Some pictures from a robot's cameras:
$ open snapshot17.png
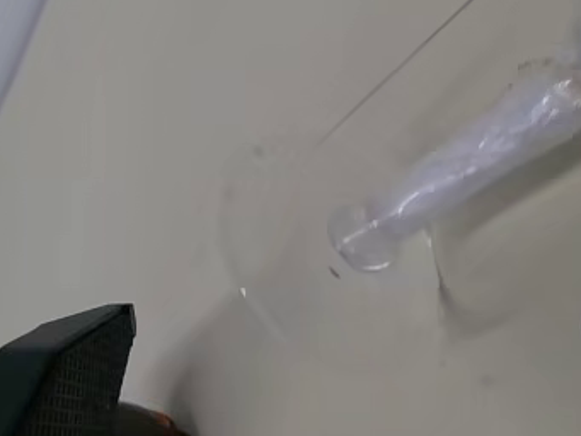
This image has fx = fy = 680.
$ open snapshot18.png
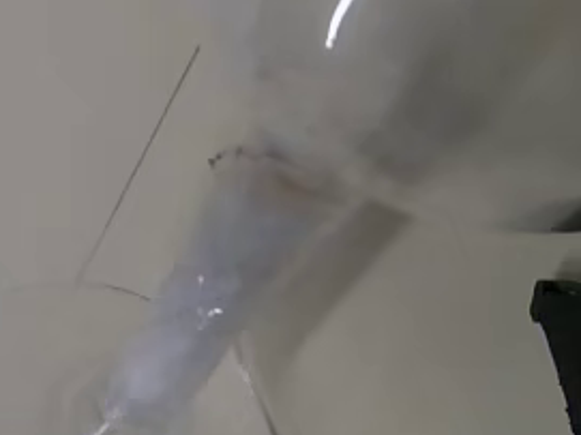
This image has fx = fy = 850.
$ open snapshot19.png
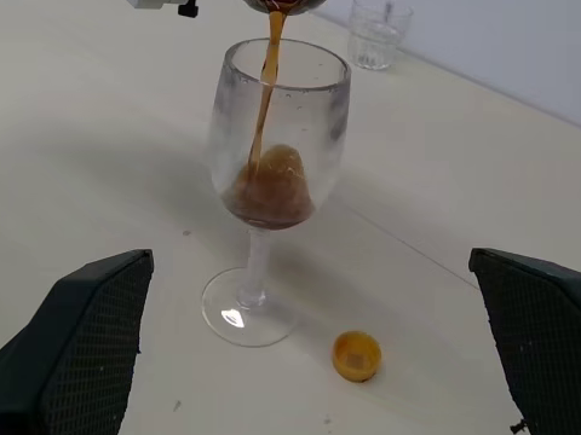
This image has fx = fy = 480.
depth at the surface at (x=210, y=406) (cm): 27
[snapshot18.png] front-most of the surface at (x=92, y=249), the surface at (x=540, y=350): surface at (x=540, y=350)
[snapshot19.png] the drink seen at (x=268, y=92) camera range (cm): 20
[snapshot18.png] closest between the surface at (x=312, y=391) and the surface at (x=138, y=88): surface at (x=312, y=391)
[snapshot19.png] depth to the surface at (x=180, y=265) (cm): 34
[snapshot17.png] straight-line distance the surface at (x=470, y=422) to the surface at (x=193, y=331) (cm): 16
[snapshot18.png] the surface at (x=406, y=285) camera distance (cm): 13
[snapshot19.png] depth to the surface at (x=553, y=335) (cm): 8
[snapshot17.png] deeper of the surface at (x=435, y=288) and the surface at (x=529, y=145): surface at (x=435, y=288)
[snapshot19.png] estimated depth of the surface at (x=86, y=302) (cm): 7
